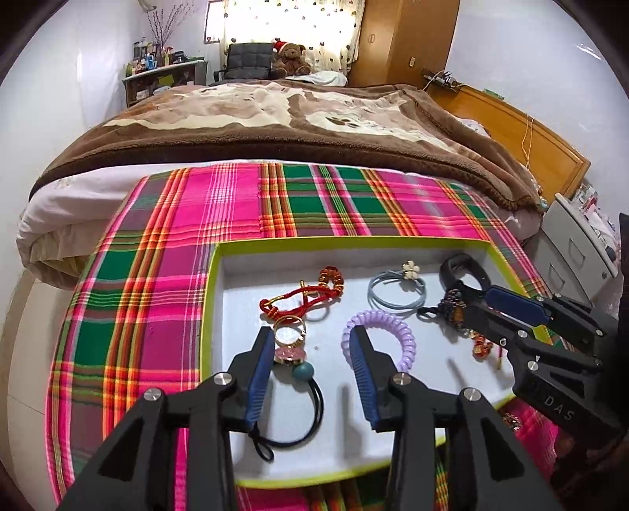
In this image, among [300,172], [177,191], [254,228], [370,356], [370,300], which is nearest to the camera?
[370,356]

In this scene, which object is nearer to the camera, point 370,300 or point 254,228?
point 370,300

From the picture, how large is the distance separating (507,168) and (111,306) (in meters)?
1.11

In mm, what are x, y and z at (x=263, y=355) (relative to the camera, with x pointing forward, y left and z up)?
(99, 21, -37)

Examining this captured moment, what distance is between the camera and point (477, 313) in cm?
13.0

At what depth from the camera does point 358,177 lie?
31.3 cm

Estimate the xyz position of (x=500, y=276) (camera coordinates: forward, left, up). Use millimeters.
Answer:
(203, -206, -7)

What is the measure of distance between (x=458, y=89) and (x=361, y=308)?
197.2 centimetres

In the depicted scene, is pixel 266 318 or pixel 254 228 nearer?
pixel 266 318

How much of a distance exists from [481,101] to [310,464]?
6.296 ft

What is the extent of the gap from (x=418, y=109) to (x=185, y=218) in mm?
1505

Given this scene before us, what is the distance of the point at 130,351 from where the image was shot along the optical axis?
0.418ft

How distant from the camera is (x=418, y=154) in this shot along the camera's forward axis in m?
0.46

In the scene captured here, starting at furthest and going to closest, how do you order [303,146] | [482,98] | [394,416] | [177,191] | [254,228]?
1. [482,98]
2. [303,146]
3. [177,191]
4. [254,228]
5. [394,416]

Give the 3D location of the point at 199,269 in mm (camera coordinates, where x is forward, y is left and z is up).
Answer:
(183, 91, 1)

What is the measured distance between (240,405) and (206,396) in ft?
0.04

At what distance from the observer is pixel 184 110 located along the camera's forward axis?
1.994ft

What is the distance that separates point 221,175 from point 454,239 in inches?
10.90

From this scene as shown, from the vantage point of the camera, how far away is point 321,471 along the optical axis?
0.331ft

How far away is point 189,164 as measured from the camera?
0.38 meters

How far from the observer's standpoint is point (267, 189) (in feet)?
0.88

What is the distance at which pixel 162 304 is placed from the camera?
15.7cm

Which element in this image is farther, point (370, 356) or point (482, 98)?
point (482, 98)
